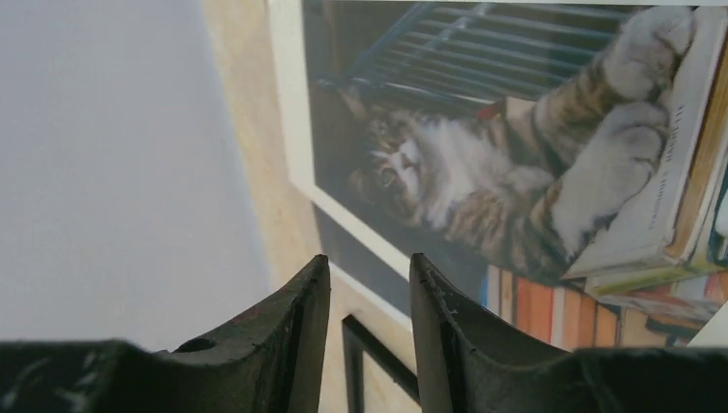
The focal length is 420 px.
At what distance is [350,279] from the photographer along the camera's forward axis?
0.45m

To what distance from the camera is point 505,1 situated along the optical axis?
18.9 cm

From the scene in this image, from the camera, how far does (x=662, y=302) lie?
0.622 feet

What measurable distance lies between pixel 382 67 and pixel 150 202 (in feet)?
1.31

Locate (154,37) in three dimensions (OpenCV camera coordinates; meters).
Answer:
(-0.230, -0.186, 0.464)

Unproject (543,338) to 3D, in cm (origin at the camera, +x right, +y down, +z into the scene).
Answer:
(11.4, 8.4, 26.1)

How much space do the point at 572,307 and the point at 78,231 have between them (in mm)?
527

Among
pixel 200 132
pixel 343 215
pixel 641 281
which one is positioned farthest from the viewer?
pixel 200 132

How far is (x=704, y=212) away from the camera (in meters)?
0.16

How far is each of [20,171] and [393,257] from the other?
1.299 feet

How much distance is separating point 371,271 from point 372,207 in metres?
0.08

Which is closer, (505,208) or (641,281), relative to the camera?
(641,281)

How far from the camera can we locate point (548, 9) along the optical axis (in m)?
0.18

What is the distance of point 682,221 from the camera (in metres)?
0.17

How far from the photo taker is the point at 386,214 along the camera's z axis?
342 millimetres

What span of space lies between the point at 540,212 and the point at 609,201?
1.50 inches

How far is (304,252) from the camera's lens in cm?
52.3

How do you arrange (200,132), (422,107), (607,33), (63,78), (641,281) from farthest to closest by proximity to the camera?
1. (200,132)
2. (63,78)
3. (422,107)
4. (641,281)
5. (607,33)

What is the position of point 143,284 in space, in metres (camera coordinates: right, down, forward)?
(-0.299, 0.106, 0.579)

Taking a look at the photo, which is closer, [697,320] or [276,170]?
[697,320]

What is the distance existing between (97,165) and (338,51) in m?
0.34

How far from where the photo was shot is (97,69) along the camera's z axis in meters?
0.45

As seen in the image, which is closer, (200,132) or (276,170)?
(276,170)
